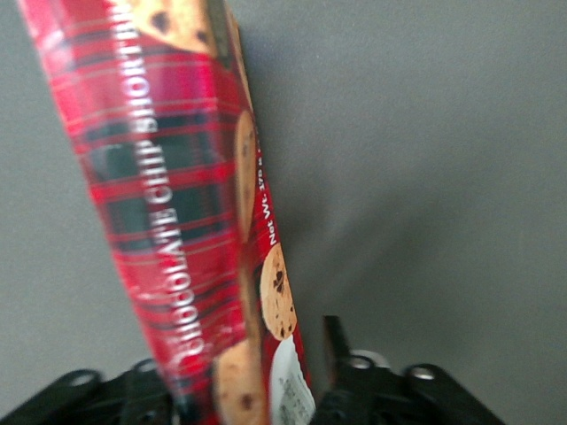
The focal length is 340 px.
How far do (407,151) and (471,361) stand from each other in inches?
5.09

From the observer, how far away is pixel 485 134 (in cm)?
17.2

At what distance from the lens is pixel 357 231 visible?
0.595 ft

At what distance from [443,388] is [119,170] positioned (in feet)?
0.34

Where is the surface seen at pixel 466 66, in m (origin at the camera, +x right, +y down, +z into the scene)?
(0.087, -0.073, 0.165)

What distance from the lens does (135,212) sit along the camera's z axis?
0.264ft

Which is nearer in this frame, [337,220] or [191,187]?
[191,187]

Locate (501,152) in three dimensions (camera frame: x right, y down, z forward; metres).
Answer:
(0.110, -0.033, 0.174)

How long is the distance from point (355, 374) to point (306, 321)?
0.285 feet

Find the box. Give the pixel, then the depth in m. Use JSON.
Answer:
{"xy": [178, 222], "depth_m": 0.085}

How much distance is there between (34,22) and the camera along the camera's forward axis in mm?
71

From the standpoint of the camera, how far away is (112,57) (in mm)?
72

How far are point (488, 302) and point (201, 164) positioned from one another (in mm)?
182

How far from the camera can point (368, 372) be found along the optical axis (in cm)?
10.8

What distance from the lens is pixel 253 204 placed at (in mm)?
132

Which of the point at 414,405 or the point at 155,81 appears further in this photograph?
the point at 414,405

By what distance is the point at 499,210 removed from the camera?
0.18 meters

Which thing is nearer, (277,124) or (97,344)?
(277,124)
